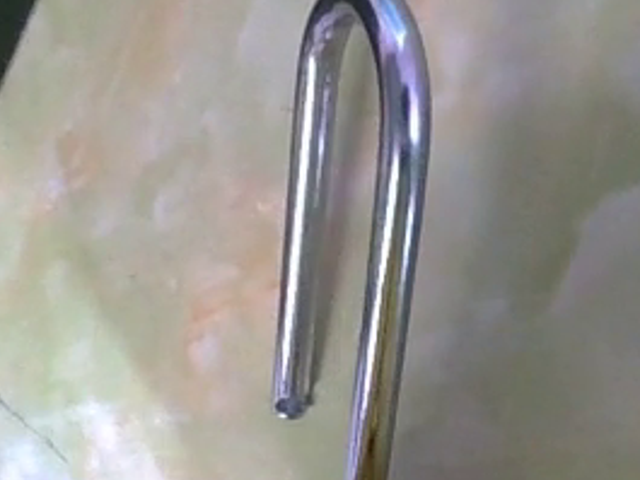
Query: At what distance from the camera does the spot at (85,85) appear (cm)?
Result: 14.2
Query: At what distance from the camera does the spot at (462,213) appear (cm)?
Result: 9.3
Query: At what distance from the camera does the spot at (30,177) appear (cm)?
Result: 15.8
Query: At what distance from the camera does the spot at (576,334) appear (cm)?
Result: 8.5
Query: At what distance from the camera does the spot at (300,322) appear (cm)?
Result: 10.8
